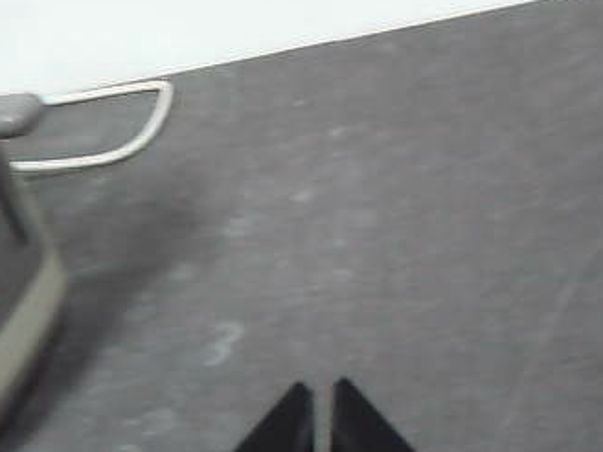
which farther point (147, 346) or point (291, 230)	Point (291, 230)
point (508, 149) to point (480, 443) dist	8.9 inches
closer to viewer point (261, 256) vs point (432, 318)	Point (432, 318)
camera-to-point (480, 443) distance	11.5 inches
